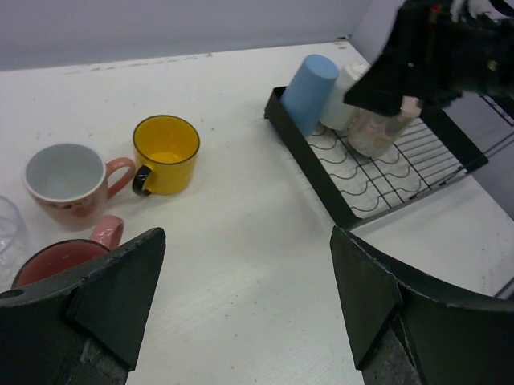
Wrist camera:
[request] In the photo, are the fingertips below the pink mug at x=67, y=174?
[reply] Yes.
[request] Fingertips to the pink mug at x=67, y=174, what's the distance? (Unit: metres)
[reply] 0.30 metres.
